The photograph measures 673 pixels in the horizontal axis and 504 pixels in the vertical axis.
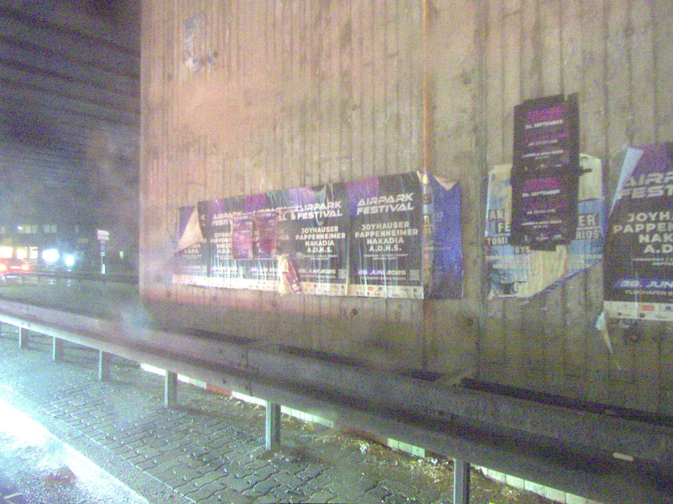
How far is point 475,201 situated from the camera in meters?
2.66

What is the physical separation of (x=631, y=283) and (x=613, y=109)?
2.80ft

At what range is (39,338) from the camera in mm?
6753

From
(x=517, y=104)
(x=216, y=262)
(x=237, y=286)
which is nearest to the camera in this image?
(x=517, y=104)

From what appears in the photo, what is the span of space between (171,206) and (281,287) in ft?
6.20

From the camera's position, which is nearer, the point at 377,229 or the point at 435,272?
the point at 435,272

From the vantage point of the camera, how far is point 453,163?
9.02ft

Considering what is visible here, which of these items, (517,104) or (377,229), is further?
(377,229)

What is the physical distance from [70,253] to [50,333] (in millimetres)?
56178

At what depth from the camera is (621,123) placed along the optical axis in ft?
7.22

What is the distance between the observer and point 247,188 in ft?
12.5

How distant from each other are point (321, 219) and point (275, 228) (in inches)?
21.1

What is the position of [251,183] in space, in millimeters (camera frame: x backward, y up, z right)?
(-3769, 603, -772)

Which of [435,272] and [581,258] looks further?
[435,272]

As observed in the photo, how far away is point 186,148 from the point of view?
4397 millimetres

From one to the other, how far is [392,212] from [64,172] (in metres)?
18.4

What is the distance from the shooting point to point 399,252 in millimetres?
2877

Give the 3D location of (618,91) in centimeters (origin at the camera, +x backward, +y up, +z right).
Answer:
(-221, 79, 142)

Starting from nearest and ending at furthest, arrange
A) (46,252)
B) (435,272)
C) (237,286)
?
(435,272) → (237,286) → (46,252)

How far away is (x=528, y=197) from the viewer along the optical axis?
2427 mm

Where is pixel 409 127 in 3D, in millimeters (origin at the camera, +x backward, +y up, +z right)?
(-2860, 818, 490)

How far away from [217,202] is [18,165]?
1618cm

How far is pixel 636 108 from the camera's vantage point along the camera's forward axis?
2.17 meters
